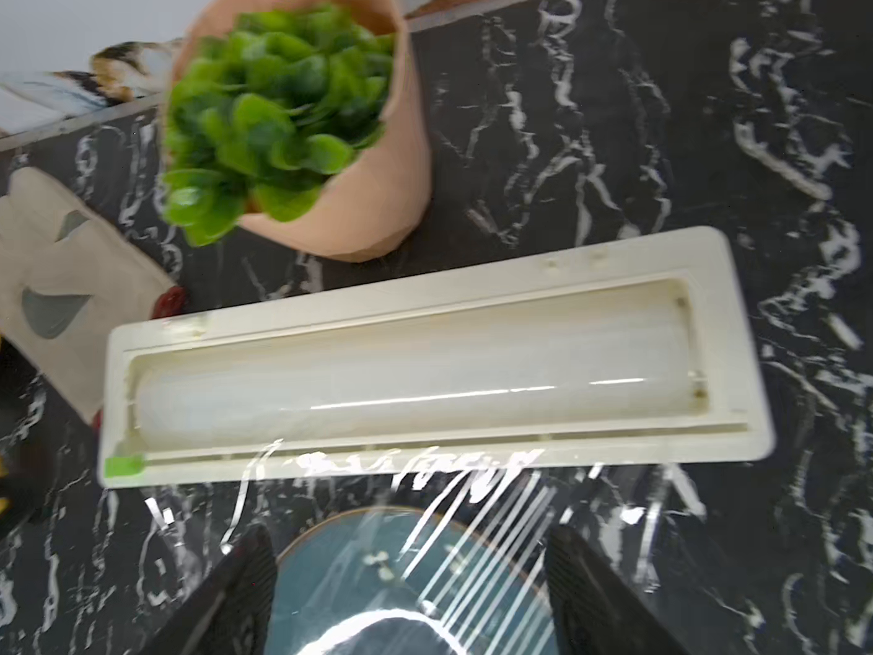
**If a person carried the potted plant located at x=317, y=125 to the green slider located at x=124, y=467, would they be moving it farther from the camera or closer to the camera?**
Farther.

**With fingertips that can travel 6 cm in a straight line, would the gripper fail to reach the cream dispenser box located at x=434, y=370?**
Yes.

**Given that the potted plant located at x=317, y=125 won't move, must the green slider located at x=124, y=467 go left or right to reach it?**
Right.

